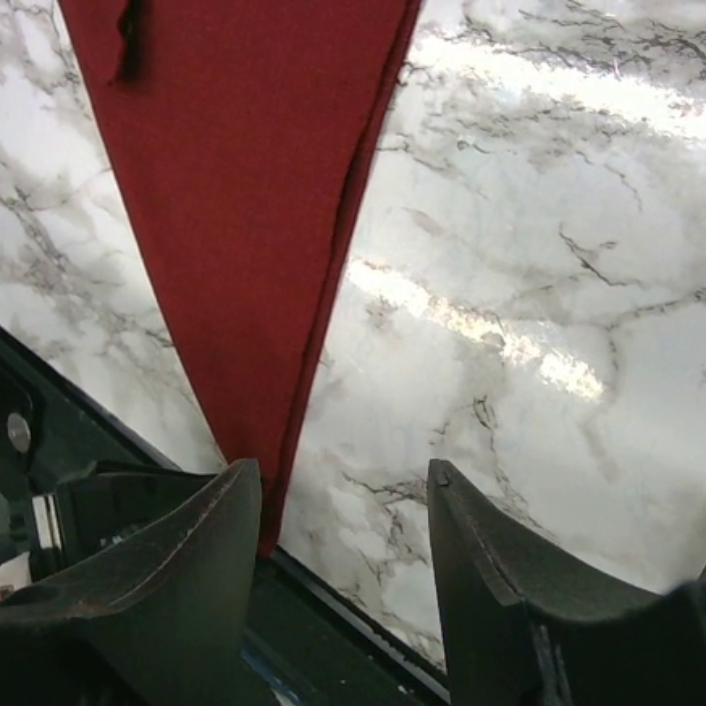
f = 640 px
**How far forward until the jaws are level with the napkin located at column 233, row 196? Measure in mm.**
approximately 186 millimetres

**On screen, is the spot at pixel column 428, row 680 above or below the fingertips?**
below

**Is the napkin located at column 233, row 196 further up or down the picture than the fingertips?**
up

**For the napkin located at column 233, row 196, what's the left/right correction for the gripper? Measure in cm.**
left by 6 centimetres

